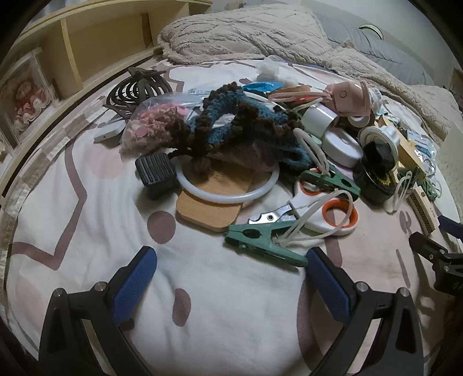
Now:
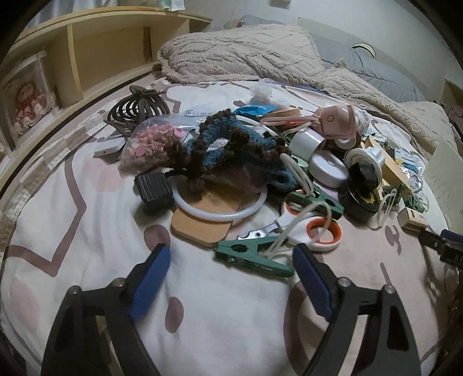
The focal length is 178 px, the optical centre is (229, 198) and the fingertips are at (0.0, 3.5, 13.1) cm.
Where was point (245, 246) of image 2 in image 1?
[257, 231]
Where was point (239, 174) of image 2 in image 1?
[248, 151]
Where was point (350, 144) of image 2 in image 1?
[364, 122]
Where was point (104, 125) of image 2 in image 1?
[104, 111]
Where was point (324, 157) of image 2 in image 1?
[337, 134]
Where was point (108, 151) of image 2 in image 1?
[108, 135]
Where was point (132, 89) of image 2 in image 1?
[131, 70]
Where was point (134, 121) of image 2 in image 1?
[135, 103]
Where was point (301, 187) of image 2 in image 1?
[315, 166]
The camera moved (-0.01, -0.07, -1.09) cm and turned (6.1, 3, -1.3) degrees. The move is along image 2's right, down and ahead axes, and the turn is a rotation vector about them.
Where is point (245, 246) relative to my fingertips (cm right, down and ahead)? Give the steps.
Match in image 1: (257, 231)
Lens distortion: small
Without the rotation = (257, 231) rotated by (-6.1, -3, 1.3) degrees = (247, 251)
Parallax in y = 251 − 246 = 5 px, too small to triangulate
Depth ≈ 11.3 cm
Right of the camera = (x − centre x) × depth ÷ focal length = (245 − 229) × 11.3 ÷ 178 = 1.0 cm
Down from the camera = (y − centre y) × depth ÷ focal length = (246 − 198) × 11.3 ÷ 178 = 3.0 cm
From the fingertips = (right, down, depth) − fingertips = (1.0, 3.0, 11.3) − (0.0, 3.5, 13.1) = (1.0, -0.5, -1.8) cm
Would closing now pinch that exact spot? yes
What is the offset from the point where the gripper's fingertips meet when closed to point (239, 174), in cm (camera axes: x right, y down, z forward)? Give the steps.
Match in image 1: (248, 151)
Lens distortion: small
Without the rotation = (248, 151) rotated by (-6.1, -3, 1.3) degrees = (239, 171)
Parallax in y = 171 − 174 = -3 px, too small to triangulate
Depth ≈ 13.9 cm
Right of the camera = (x − centre x) × depth ÷ focal length = (239 − 229) × 13.9 ÷ 178 = 0.8 cm
Down from the camera = (y − centre y) × depth ÷ focal length = (174 − 198) × 13.9 ÷ 178 = -1.9 cm
From the fingertips = (right, down, depth) − fingertips = (0.8, -1.9, 13.9) − (0.0, 3.5, 13.1) = (0.8, -5.4, 0.8) cm
Would closing now pinch that exact spot? no
